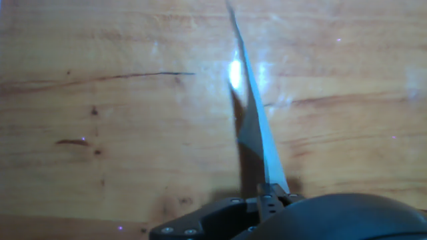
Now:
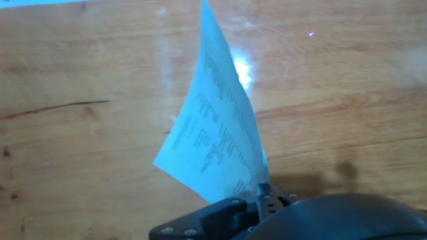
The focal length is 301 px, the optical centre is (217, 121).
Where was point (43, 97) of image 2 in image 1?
[135, 64]
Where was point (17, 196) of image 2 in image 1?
[100, 152]
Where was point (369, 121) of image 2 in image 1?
out of view
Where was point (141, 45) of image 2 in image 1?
[230, 26]
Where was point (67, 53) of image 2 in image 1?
[161, 26]
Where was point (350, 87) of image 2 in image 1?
[415, 82]
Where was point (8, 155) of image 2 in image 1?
[96, 113]
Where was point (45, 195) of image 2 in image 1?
[127, 154]
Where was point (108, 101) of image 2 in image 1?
[195, 74]
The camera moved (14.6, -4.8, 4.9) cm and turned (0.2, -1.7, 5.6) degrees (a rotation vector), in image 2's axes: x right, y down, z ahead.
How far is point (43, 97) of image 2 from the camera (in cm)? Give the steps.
Same point in image 1: (135, 64)
Lens distortion: small
With the camera's turn undone = (135, 64) rotated by (-0.2, 1.7, -5.6) degrees = (139, 73)
Shift in x = 139 - 43 = 96 px
Pixels from centre = 139 - 217 = -78 px
Depth = (focal length * move right - pixels from centre * move ahead) / shift = (301 * 14.6 - (-78) * 4.9) / 96 = (4394.6 - (-382.2)) / 96 = 4776.8 / 96 = 49.8 cm
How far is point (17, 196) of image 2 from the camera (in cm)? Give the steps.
Same point in image 1: (100, 152)
Lens distortion: small
With the camera's turn undone = (100, 152) rotated by (-0.2, 1.7, -5.6) degrees = (114, 163)
Shift in x = 114 - 17 = 97 px
Pixels from centre = 114 - 217 = -103 px
Depth = (focal length * move right - pixels from centre * move ahead) / shift = (301 * 14.6 - (-103) * 4.9) / 97 = (4394.6 - (-504.7)) / 97 = 4899.3 / 97 = 50.5 cm
